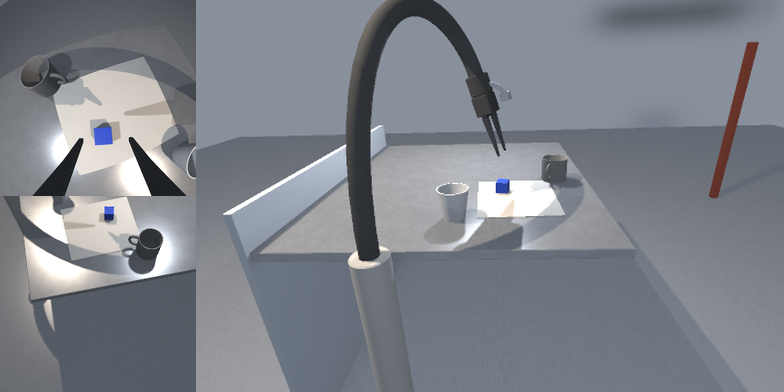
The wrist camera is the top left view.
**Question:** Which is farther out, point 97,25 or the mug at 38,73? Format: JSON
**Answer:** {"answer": "point 97,25"}

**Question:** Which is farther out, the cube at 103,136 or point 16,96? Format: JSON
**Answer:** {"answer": "point 16,96"}

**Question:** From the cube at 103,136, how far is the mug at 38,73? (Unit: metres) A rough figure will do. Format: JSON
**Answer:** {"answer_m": 0.26}

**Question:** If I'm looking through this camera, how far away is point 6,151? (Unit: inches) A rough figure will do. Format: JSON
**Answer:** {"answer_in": 12}

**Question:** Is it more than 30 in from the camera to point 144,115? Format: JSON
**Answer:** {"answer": false}

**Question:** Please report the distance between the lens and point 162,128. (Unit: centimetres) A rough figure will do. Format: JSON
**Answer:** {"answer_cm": 27}

